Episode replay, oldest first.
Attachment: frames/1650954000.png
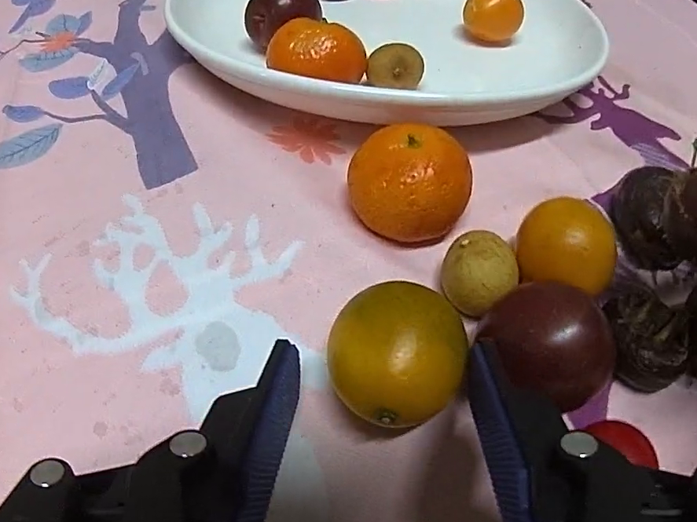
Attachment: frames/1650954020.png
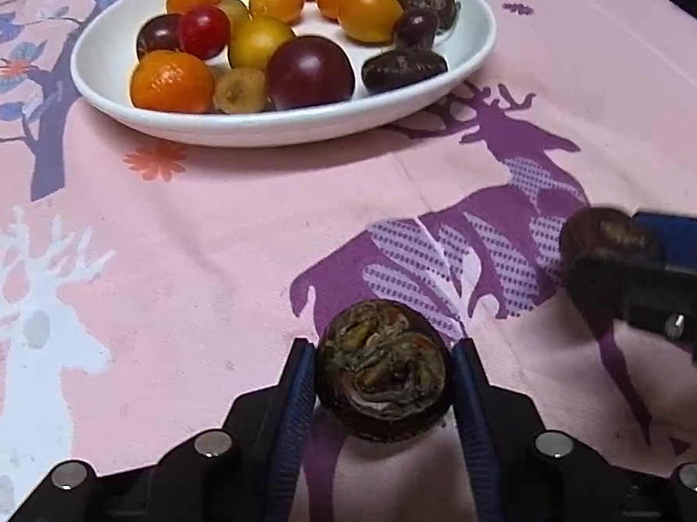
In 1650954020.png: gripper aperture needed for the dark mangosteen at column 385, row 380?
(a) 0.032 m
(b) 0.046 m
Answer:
a
